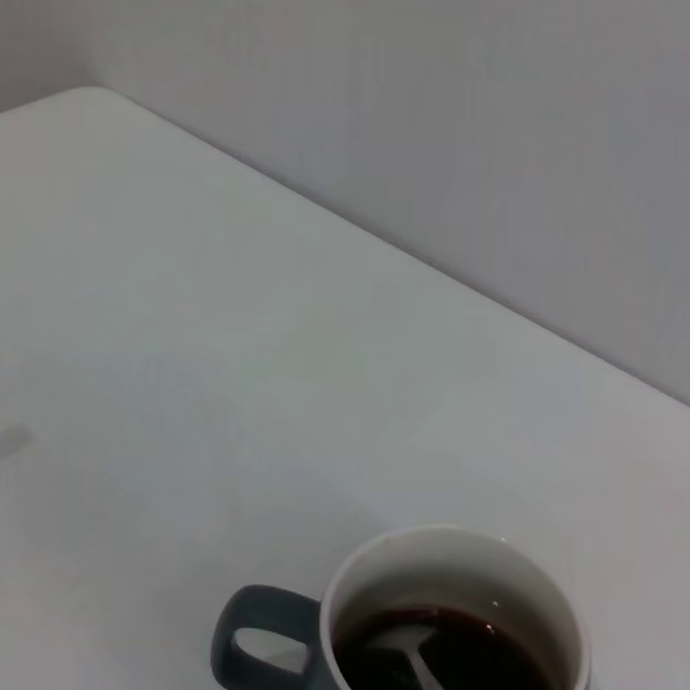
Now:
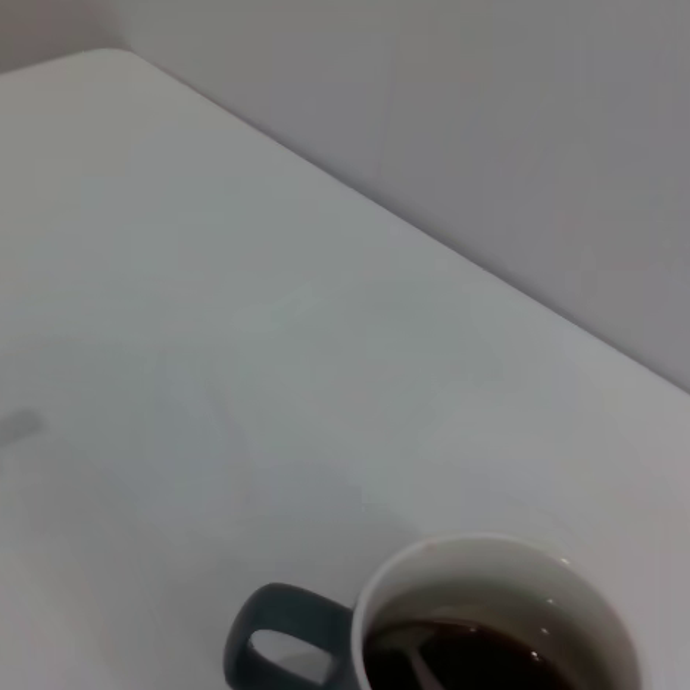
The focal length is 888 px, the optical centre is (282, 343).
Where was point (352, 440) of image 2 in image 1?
[325, 445]
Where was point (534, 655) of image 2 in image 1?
[489, 627]
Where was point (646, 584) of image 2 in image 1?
[600, 566]
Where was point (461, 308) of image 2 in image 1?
[426, 317]
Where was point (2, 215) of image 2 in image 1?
out of view
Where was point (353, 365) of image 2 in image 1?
[325, 375]
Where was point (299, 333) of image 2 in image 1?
[273, 347]
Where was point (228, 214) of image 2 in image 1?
[205, 237]
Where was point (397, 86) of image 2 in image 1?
[357, 111]
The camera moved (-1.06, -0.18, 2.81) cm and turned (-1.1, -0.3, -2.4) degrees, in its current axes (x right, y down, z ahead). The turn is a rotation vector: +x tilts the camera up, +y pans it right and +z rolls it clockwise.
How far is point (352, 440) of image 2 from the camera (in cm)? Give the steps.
Match in image 1: (325, 445)
Lens distortion: small
Corrected for the turn = (325, 445) rotated by (1.1, 0.3, 2.4) degrees = (326, 430)
Disparity in x = 326 - 352 = -26 px
Pixels from centre = 326 - 282 = 44 px
Depth = (focal length * move right - pixels from centre * move ahead) / disparity = (888 * (-1.06) - 44 * 2.81) / (-26) = (-941.28 - 123.64) / (-26) = -1064.92 / (-26) = 41.0 cm
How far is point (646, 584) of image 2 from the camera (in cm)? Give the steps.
Match in image 1: (600, 566)
Lens distortion: small
Corrected for the turn = (600, 566) rotated by (1.1, 0.3, 2.4) degrees = (594, 562)
Disparity in x = 594 - 646 = -52 px
Pixels from centre = 594 - 282 = 312 px
Depth = (focal length * move right - pixels from centre * move ahead) / disparity = (888 * (-1.06) - 312 * 2.81) / (-52) = (-941.28 - 876.72) / (-52) = -1818 / (-52) = 35.0 cm
